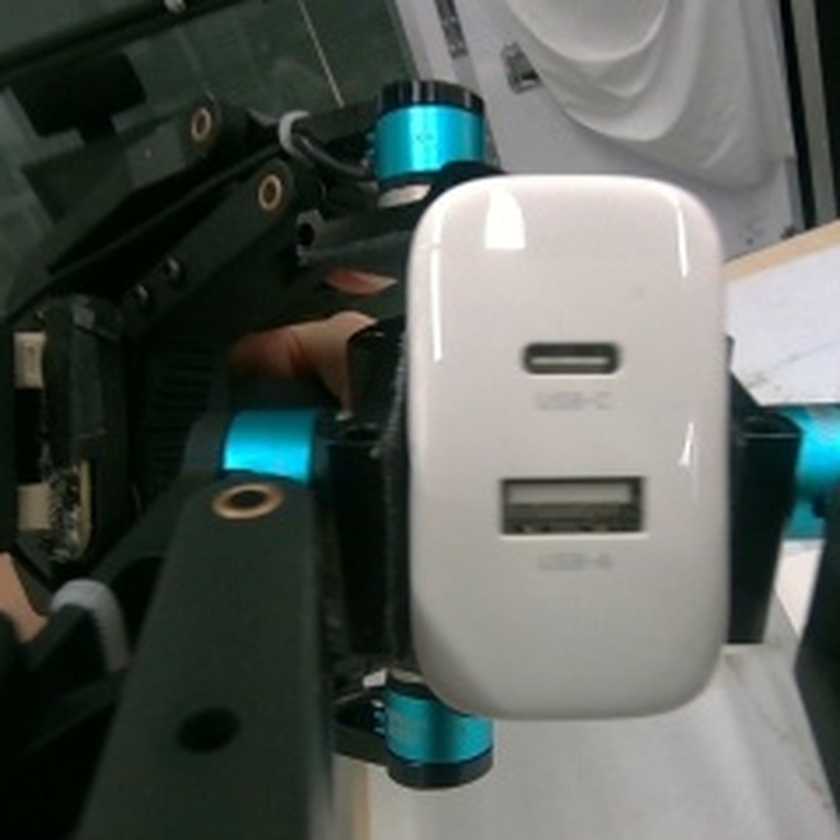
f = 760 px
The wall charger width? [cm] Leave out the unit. 3.4
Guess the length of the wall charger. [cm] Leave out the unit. 5.7
